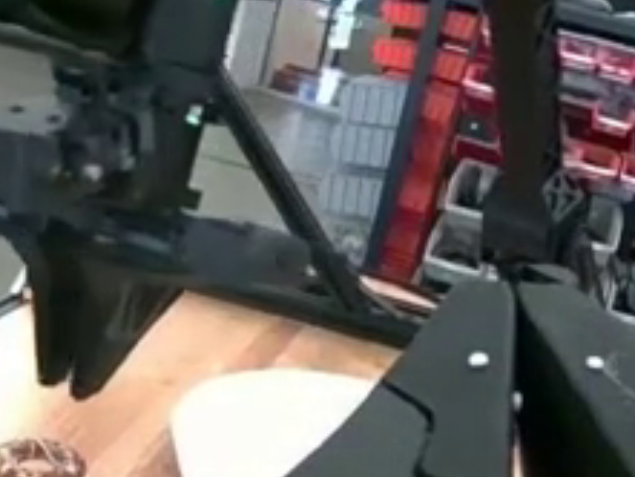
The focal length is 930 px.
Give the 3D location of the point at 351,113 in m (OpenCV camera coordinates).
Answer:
(0.107, -0.373, 2.723)

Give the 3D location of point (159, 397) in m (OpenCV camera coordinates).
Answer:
(-0.096, 0.097, 0.603)

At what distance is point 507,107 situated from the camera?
2.219ft

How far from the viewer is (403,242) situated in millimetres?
2630

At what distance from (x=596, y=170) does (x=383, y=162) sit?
712 millimetres

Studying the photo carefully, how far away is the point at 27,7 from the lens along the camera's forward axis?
1.160 feet

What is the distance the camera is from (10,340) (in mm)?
644

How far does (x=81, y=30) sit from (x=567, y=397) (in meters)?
0.335

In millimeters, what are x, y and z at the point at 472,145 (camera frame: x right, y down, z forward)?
(432, -260, 2518)

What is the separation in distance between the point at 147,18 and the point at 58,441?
0.255 m

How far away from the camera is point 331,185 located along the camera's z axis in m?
2.743

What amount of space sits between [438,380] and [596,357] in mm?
15

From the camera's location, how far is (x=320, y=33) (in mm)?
4494

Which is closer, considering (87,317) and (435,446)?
(435,446)

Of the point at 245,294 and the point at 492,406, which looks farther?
the point at 245,294

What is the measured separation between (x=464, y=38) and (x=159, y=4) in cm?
226.7

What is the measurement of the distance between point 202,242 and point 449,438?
0.316 metres

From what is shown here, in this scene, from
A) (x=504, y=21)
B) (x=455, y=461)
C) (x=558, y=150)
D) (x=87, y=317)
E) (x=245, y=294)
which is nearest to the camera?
(x=455, y=461)

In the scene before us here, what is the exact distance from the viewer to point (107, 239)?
0.404m

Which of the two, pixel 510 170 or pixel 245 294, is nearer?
pixel 510 170

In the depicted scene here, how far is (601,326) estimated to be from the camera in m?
0.086

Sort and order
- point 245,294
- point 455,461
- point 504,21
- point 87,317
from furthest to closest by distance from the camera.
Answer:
point 245,294
point 504,21
point 87,317
point 455,461

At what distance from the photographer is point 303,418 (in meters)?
0.581
